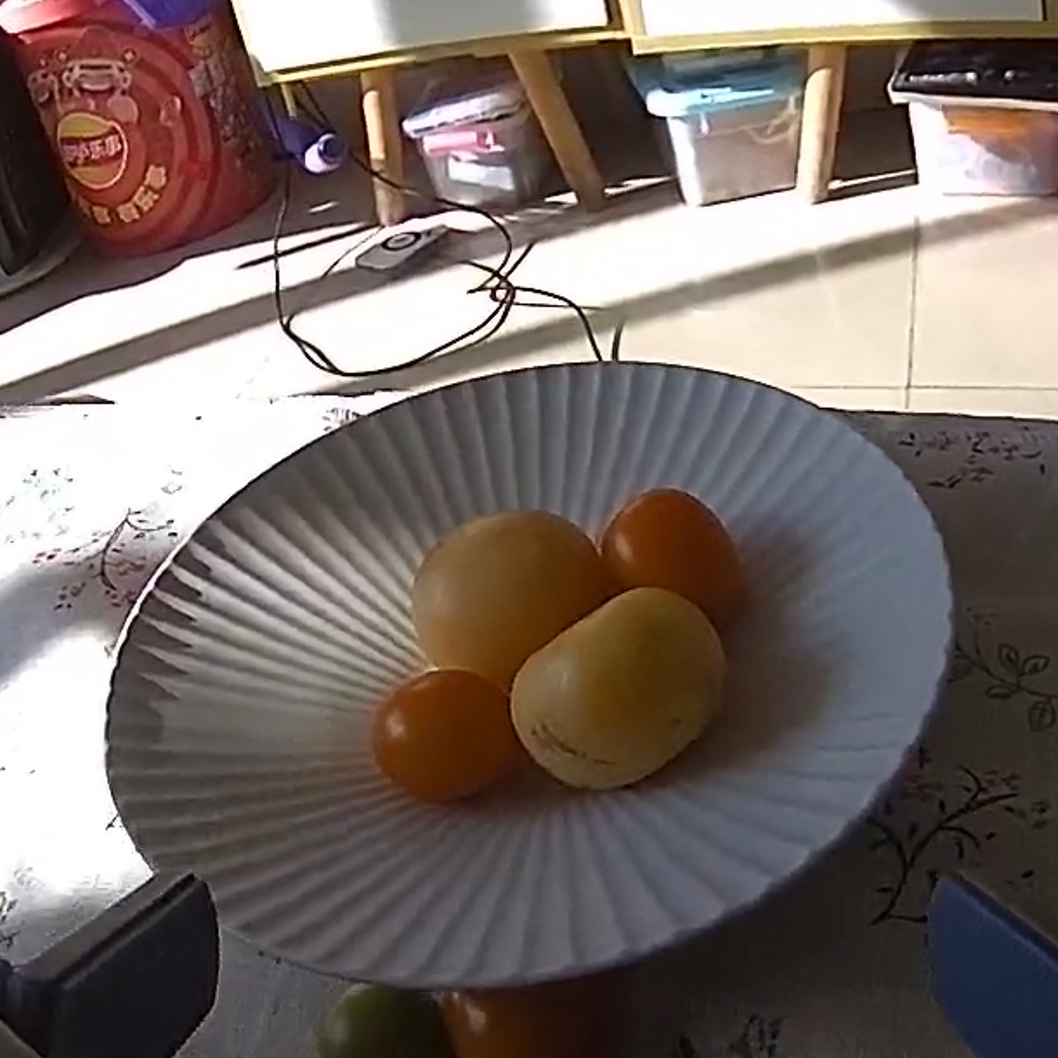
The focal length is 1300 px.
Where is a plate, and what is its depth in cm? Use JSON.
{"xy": [259, 651], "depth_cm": 33.4}
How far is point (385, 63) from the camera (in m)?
1.158
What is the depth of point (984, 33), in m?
1.002
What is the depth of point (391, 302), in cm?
118.7
